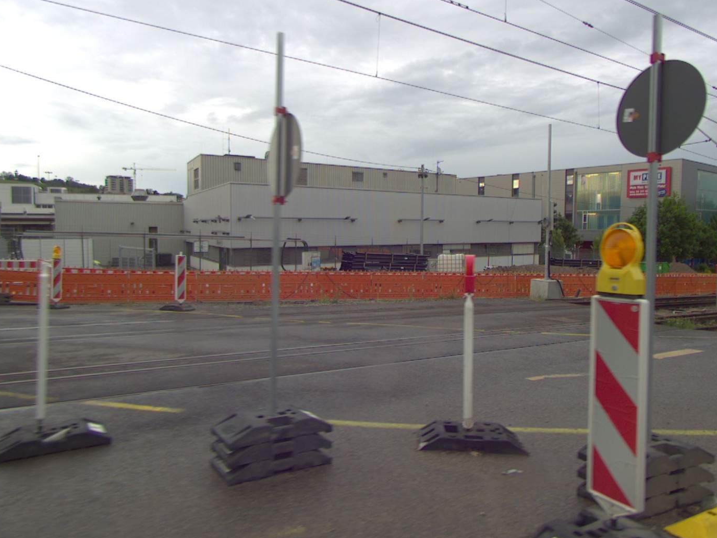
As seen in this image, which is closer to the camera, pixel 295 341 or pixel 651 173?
pixel 651 173

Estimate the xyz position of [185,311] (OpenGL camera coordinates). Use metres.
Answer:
(-3.97, -0.94, -11.67)

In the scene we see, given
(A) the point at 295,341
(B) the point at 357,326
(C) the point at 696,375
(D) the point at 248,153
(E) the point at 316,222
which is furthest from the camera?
(D) the point at 248,153

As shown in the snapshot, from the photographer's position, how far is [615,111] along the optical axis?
3.16 meters

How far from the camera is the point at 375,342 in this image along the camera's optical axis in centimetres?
846

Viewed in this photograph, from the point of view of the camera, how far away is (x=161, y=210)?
53107 millimetres

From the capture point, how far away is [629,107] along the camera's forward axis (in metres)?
3.36

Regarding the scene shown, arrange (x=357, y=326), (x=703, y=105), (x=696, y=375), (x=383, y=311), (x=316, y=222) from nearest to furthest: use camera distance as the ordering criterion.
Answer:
1. (x=703, y=105)
2. (x=696, y=375)
3. (x=357, y=326)
4. (x=383, y=311)
5. (x=316, y=222)

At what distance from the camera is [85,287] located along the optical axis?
1822cm

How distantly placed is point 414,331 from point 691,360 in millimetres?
4237

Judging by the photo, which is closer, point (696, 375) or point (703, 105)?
point (703, 105)

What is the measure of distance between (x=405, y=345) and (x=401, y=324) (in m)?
1.97

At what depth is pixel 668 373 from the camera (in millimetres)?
6803

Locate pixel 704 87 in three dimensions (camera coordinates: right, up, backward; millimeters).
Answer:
(1746, 880, -2648)

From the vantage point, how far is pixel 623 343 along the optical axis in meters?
2.65

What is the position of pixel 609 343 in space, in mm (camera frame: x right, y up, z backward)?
(1293, -366, -2715)

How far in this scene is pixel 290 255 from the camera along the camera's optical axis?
129 feet

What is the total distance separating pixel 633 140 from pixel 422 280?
17462 millimetres

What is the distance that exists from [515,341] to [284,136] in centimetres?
652

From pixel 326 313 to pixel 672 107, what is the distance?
8999mm

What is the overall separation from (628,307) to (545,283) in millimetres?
18709

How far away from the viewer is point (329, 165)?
56.7m

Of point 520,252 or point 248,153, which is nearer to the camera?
point 248,153
